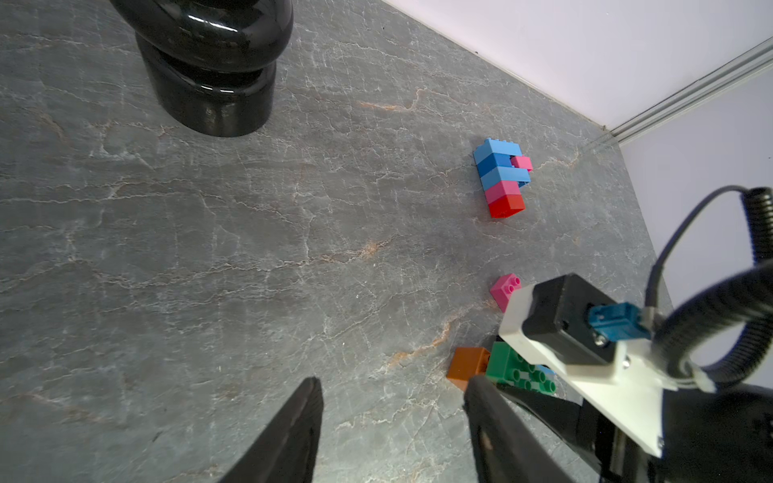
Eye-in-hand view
the orange square brick at 471,358 distance from fingertips	19.2 centimetres
the light blue oblong lego brick at 503,173 offset from fingertips along pointing direction	29.7 centimetres
the light blue oblong lego brick at 503,173 L-R distance from jaws	right by 15.2 centimetres
